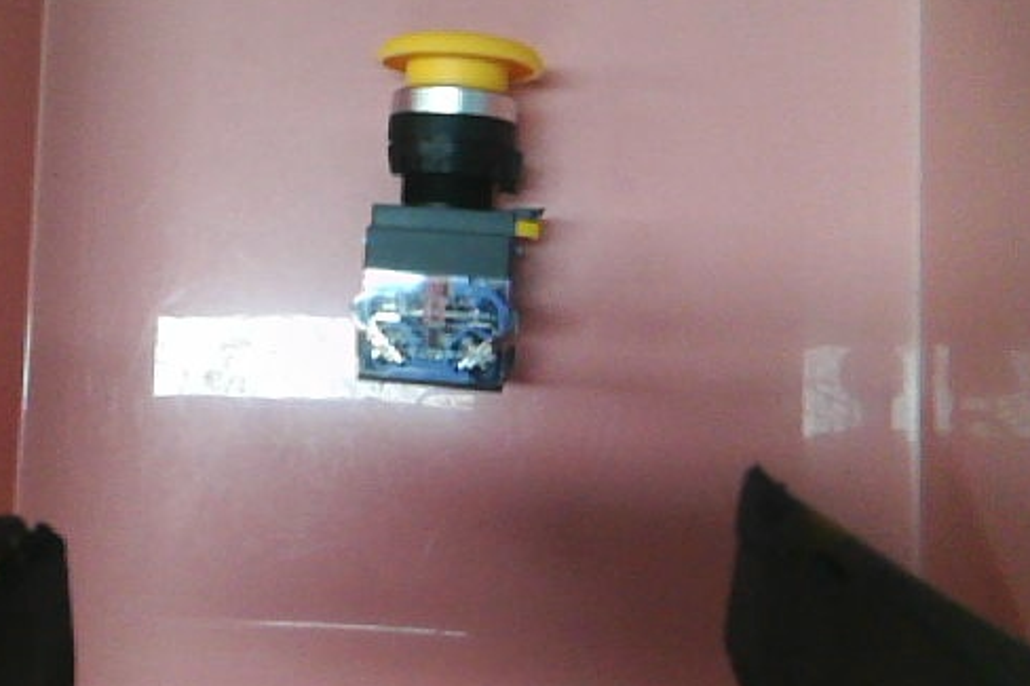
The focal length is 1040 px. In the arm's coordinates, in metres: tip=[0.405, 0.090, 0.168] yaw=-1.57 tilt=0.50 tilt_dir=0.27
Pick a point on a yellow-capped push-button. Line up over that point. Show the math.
Yellow-capped push-button: pixel (435, 55)
Spot straight below the gripper: (480, 498)
Error right in the picture ≈ -0.004 m
Error up in the picture ≈ 0.102 m
Picture right, in the arm's axes = (cos(yaw), sin(yaw)) = (cos(-1.57), sin(-1.57)) = (0.001, -1.000)
Picture up, in the arm's axes = (-sin(yaw), cos(yaw)) = (1.000, 0.001)
Move = error right × picture right + error up × picture up = -0.004 × (0.001, -1.000) + 0.102 × (1.000, 0.001) = (0.102, 0.004) m
Goal = tip + move = (0.405, 0.090) + (0.102, 0.004) = (0.507, 0.094) m
Distance to move = √(0.102² + 0.004²) = 0.102 m
Lined up to begin with (within 0.02 m)? 0.102 ≥ 0.02, so no
